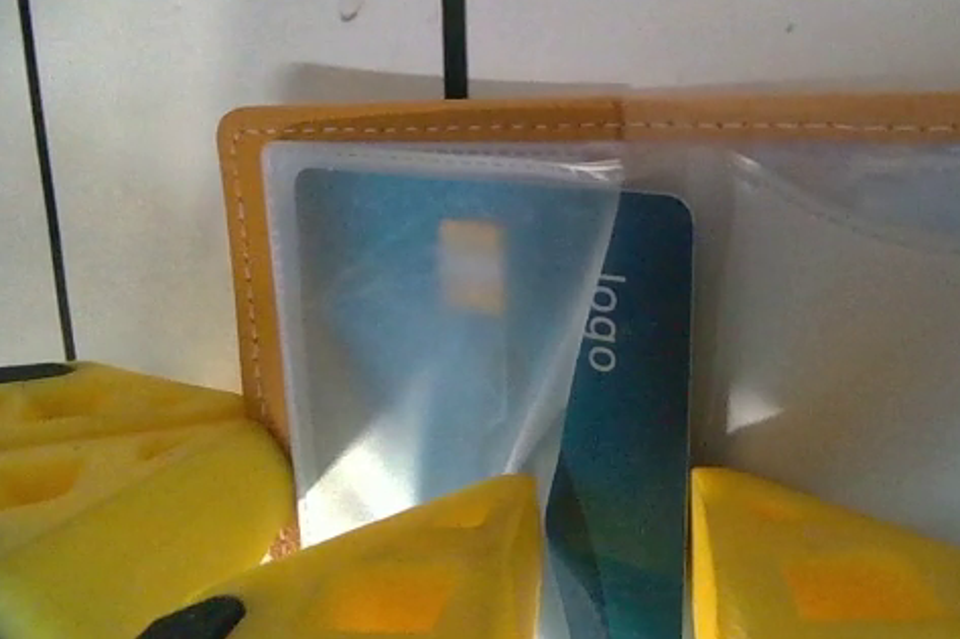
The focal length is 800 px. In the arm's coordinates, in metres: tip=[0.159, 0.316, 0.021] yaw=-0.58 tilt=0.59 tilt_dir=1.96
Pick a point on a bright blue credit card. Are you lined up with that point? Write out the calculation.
Bright blue credit card: at (618, 508)
Where the gripper would land: (613, 514)
Gap right in the picture ≈ 0.001 m
Gap up in the picture ≈ 0.001 m
Picture right, in the arm's axes = (cos(yaw), sin(yaw)) = (cos(-0.58), sin(-0.58)) = (0.836, -0.548)
Picture up, in the arm's axes = (-sin(yaw), cos(yaw)) = (0.548, 0.836)
Move = gap right × picture right + gap up × picture up = 0.001 × (0.836, -0.548) + 0.001 × (0.548, 0.836) = (0.001, 0.000) m
New position = tip + move = (0.159, 0.316) + (0.001, 0.000) = (0.160, 0.316) m
Distance to move = √(0.001² + 0.000²) = 0.001 m
Lined up (within 0.02 m)? 0.001 < 0.02, so yes
